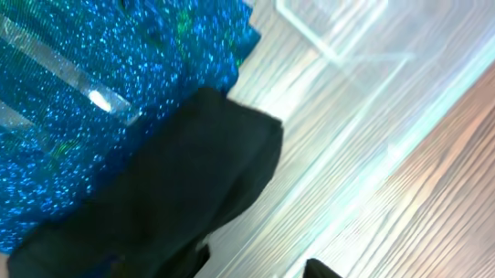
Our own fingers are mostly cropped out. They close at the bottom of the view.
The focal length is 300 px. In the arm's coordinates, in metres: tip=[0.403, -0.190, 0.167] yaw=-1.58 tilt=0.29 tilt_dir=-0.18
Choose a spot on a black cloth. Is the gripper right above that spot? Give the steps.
Black cloth: at (168, 196)
Where the gripper would land: (206, 200)
Offset right in the image ≈ -0.022 m
Offset up in the image ≈ 0.003 m
Image right, in the arm's axes = (cos(yaw), sin(yaw)) = (cos(-1.58), sin(-1.58)) = (-0.009, -1.000)
Image up, in the arm's axes = (-sin(yaw), cos(yaw)) = (1.000, -0.009)
Move = offset right · image right + offset up · image up = -0.022 · (-0.009, -1.000) + 0.003 · (1.000, -0.009) = (0.003, 0.022) m
New position = tip + move = (0.403, -0.190) + (0.003, 0.022) = (0.406, -0.168) m
Distance to move = √(0.003² + 0.022²) = 0.022 m
Lined up (within 0.02 m)? 0.022 ≥ 0.02, so no
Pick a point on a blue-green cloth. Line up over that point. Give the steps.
Blue-green cloth: at (49, 120)
Where the gripper would land: (206, 200)
Offset right in the image ≈ -0.099 m
Offset up in the image ≈ 0.046 m
Image right, in the arm's axes = (cos(yaw), sin(yaw)) = (cos(-1.58), sin(-1.58)) = (-0.009, -1.000)
Image up, in the arm's axes = (-sin(yaw), cos(yaw)) = (1.000, -0.009)
Move = offset right · image right + offset up · image up = -0.099 · (-0.009, -1.000) + 0.046 · (1.000, -0.009) = (0.047, 0.099) m
New position = tip + move = (0.403, -0.190) + (0.047, 0.099) = (0.450, -0.091) m
Distance to move = √(0.047² + 0.099²) = 0.110 m
Lined up before moving (within 0.02 m)? 0.110 ≥ 0.02, so no
